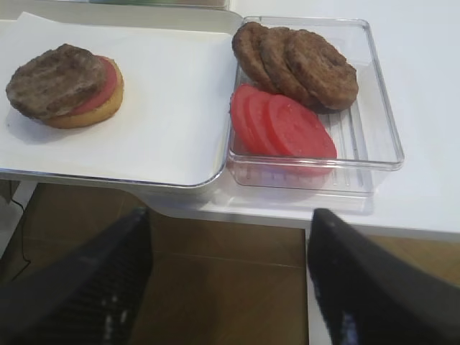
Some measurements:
Operator: How far are the gripper fingertips from the metallic-rimmed cream tray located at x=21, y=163?
Robot: 280 millimeters.
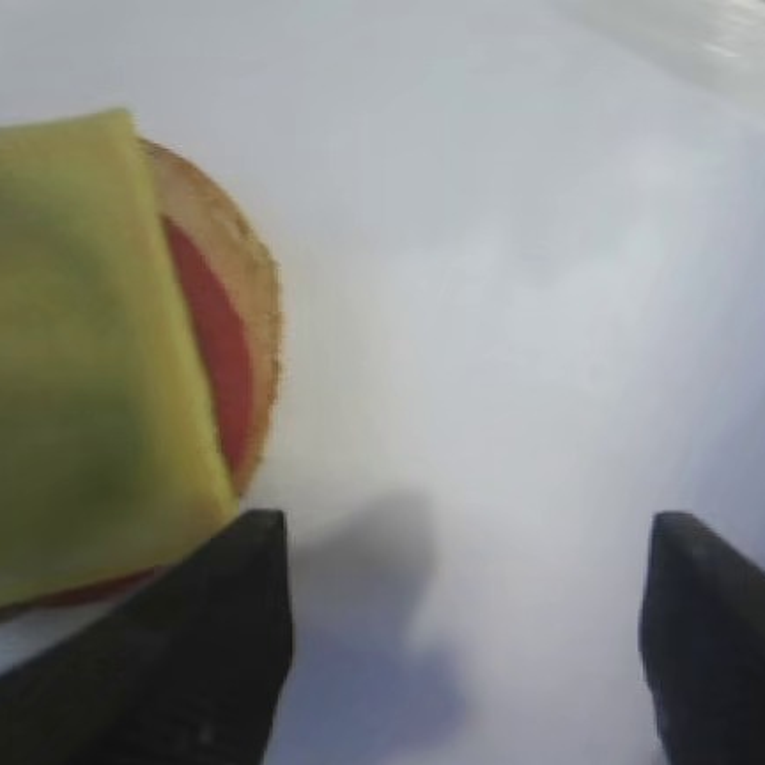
Operator: How far are the gripper fingertips from the floppy yellow cheese slice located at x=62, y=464?
Robot: 81 millimeters.
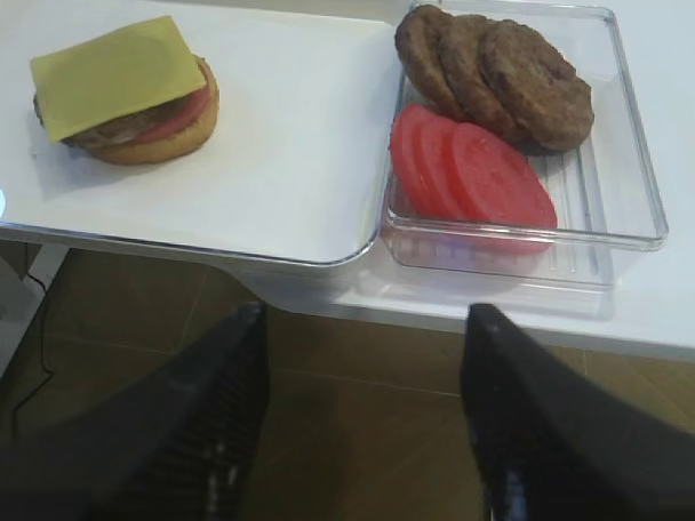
Operator: How far are the gripper fingertips from the floppy yellow cheese slice?
Robot: 285 millimeters.
